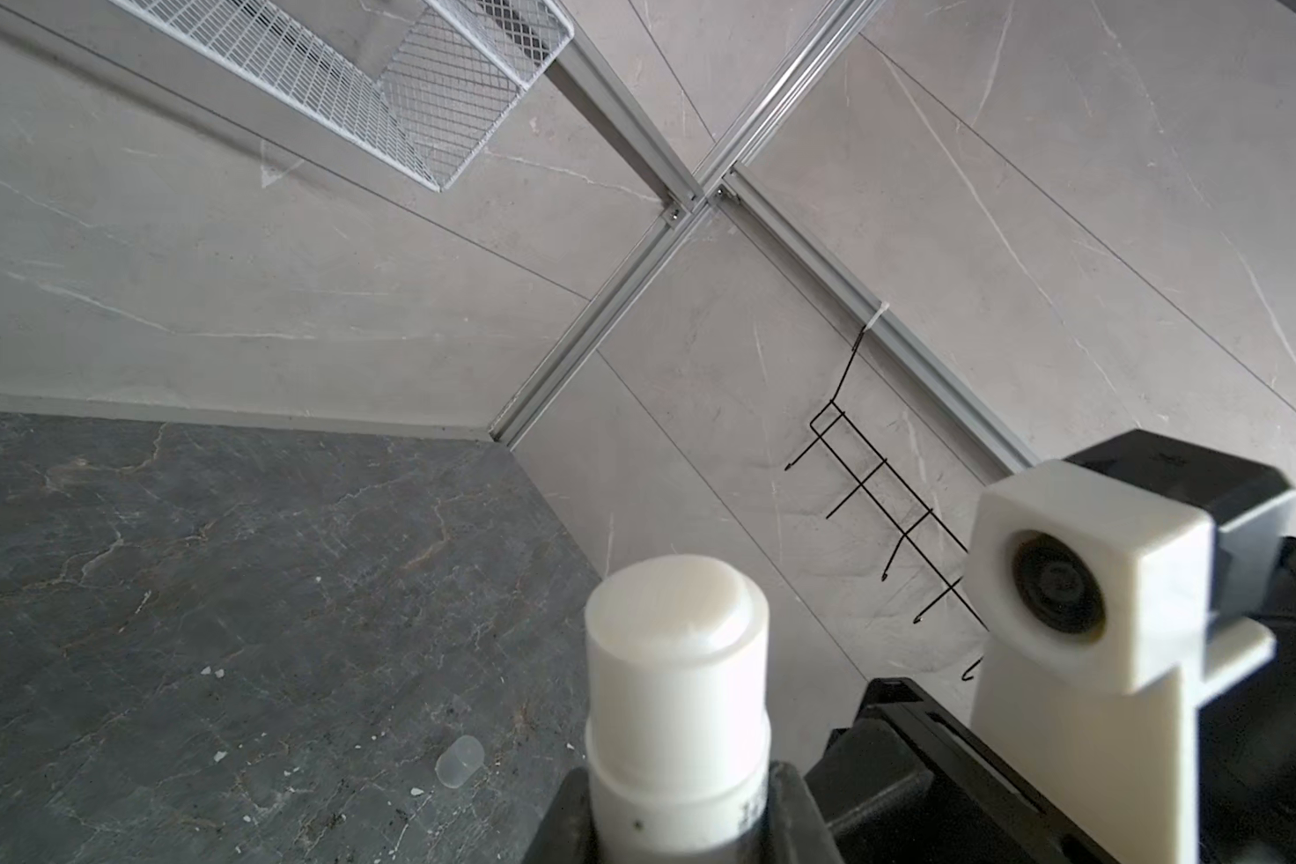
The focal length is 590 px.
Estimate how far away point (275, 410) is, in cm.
58.1
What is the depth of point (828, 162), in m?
0.747
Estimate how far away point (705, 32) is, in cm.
61.2
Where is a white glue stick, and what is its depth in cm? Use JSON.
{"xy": [675, 616], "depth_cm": 6.8}
